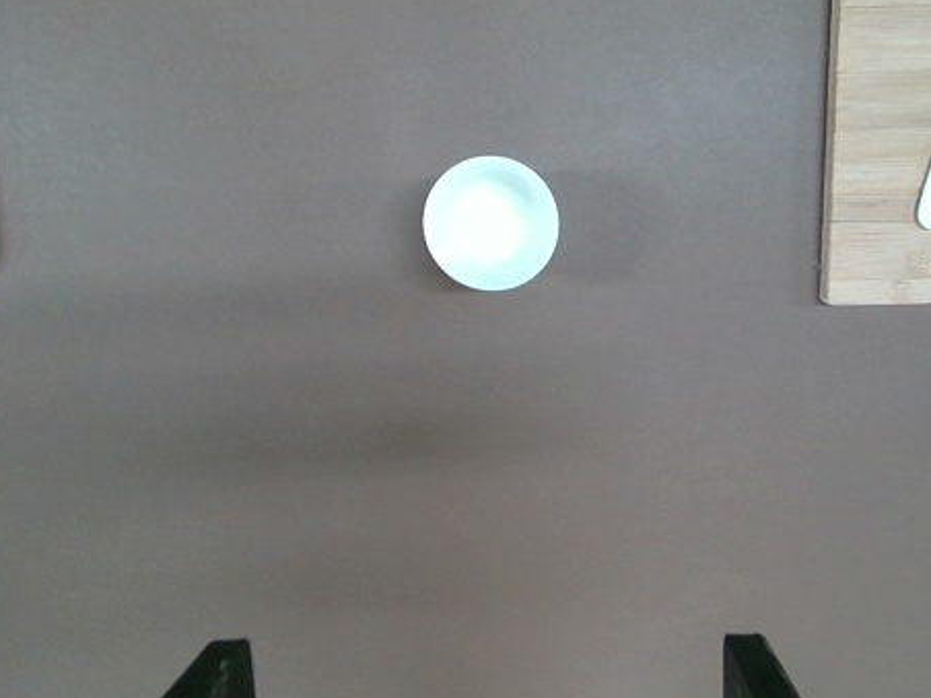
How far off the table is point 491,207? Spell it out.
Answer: Two inches.
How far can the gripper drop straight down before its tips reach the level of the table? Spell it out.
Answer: Fifteen inches.
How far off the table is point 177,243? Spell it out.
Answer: Zero inches.
